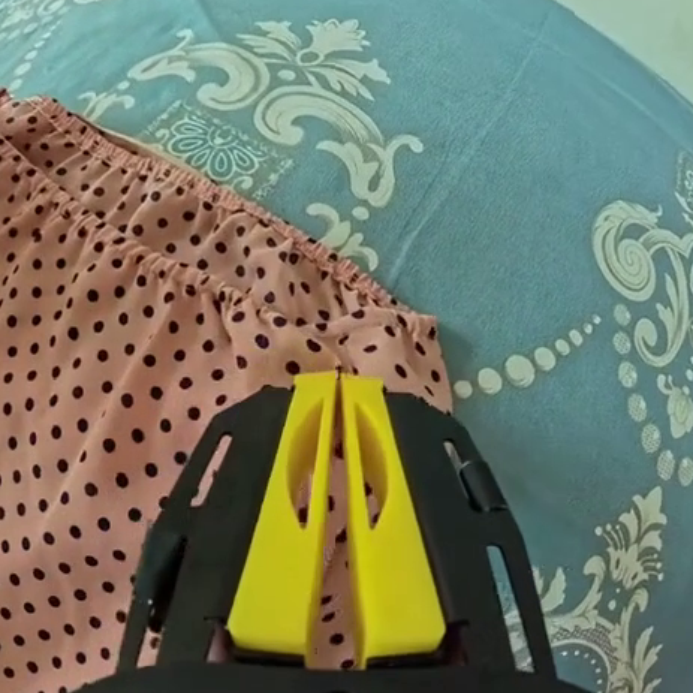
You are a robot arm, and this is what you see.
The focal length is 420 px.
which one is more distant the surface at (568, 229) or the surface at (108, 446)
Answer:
the surface at (568, 229)
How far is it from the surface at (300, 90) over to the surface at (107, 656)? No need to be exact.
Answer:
19 inches
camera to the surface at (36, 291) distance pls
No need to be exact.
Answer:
10 inches
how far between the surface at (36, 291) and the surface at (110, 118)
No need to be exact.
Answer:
7 inches
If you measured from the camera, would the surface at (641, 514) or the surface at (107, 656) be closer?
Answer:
the surface at (107, 656)
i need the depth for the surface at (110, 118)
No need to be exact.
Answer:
13 inches
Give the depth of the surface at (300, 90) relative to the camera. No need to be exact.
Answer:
14 inches
